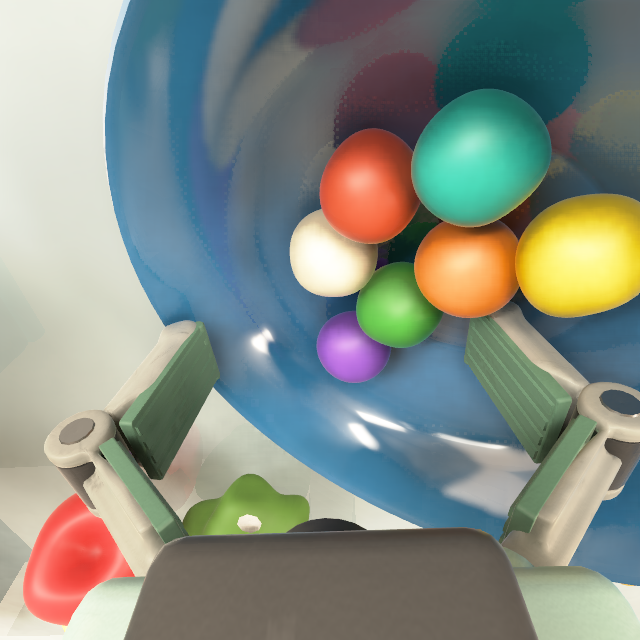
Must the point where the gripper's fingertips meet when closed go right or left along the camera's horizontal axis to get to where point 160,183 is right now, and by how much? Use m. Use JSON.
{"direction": "left", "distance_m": 0.048}

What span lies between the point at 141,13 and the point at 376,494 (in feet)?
0.523

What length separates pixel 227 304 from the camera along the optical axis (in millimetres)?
144

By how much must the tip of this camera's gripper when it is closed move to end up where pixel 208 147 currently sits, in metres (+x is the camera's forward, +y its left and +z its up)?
(-0.033, 0.036, 0.051)

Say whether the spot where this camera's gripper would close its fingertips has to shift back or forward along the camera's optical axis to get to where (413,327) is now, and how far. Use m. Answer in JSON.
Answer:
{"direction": "back", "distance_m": 0.023}

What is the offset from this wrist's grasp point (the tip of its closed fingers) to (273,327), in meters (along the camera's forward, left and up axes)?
(0.022, 0.025, 0.002)

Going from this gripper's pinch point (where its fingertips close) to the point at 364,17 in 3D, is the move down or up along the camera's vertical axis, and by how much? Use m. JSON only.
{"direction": "up", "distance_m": 0.067}

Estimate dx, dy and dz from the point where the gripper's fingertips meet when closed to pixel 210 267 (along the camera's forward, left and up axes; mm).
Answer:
(-2, 44, 23)

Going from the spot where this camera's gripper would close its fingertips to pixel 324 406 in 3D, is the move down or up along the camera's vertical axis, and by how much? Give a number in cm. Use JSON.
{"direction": "down", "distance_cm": 3.2}

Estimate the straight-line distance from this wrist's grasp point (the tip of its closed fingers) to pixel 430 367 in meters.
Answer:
0.044

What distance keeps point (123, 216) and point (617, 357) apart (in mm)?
144

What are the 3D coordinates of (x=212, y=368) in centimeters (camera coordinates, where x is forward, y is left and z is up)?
(13.6, 3.8, -1.7)

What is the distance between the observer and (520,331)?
0.108 meters

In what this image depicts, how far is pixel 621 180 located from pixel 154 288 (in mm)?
127

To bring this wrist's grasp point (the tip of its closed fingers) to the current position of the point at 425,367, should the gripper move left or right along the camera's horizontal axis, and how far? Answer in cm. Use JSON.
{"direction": "right", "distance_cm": 3.6}

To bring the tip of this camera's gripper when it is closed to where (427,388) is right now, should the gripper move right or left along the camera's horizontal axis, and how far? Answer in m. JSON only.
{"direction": "right", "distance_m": 0.038}

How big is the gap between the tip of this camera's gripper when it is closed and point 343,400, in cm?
4.3

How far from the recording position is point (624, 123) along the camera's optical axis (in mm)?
78

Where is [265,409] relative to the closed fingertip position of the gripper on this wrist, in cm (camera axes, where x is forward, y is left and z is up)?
(2.2, 2.8, -3.1)

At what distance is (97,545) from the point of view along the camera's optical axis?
0.198 meters
